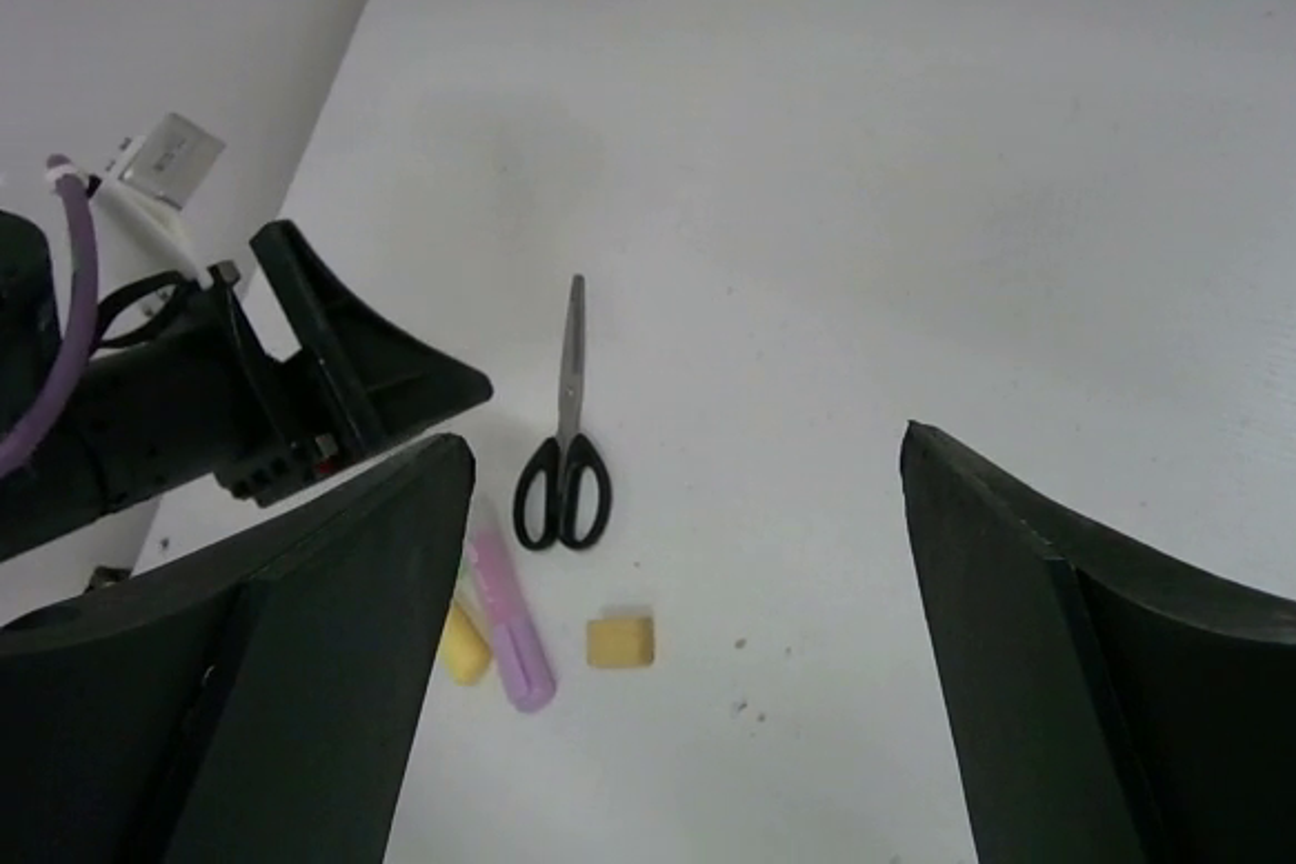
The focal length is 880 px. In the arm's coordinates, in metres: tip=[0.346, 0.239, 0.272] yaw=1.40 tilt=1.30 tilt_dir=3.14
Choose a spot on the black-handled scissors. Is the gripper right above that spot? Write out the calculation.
Black-handled scissors: at (565, 454)
Going straight down, the gripper lands at: (1034, 579)
Offset right in the image: about -0.237 m
Offset up in the image: about 0.083 m
Image right, in the arm's axes = (cos(yaw), sin(yaw)) = (cos(1.40), sin(1.40)) = (0.170, 0.985)
Image up, in the arm's axes = (-sin(yaw), cos(yaw)) = (-0.985, 0.170)
Move = offset right * image right + offset up * image up = -0.237 * (0.170, 0.985) + 0.083 * (-0.985, 0.170) = (-0.122, -0.219) m
Target = tip + move = (0.346, 0.239) + (-0.122, -0.219) = (0.224, 0.020) m
Distance to move = sqrt((-0.122)^2 + (-0.219)^2) = 0.251 m
Lined up (within 0.02 m)? 0.251 >= 0.02, so no
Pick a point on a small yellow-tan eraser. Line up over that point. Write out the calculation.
Small yellow-tan eraser: at (619, 643)
Going straight down, the gripper lands at: (1034, 579)
Offset right in the image: about -0.196 m
Offset up in the image: about -0.017 m
Image right, in the arm's axes = (cos(yaw), sin(yaw)) = (cos(1.40), sin(1.40)) = (0.170, 0.985)
Image up, in the arm's axes = (-sin(yaw), cos(yaw)) = (-0.985, 0.170)
Move = offset right * image right + offset up * image up = -0.196 * (0.170, 0.985) + (-0.017) * (-0.985, 0.170) = (-0.017, -0.196) m
Target = tip + move = (0.346, 0.239) + (-0.017, -0.196) = (0.329, 0.043) m
Distance to move = sqrt((-0.017)^2 + (-0.196)^2) = 0.197 m
Lined up already (within 0.02 m)? 0.197 >= 0.02, so no
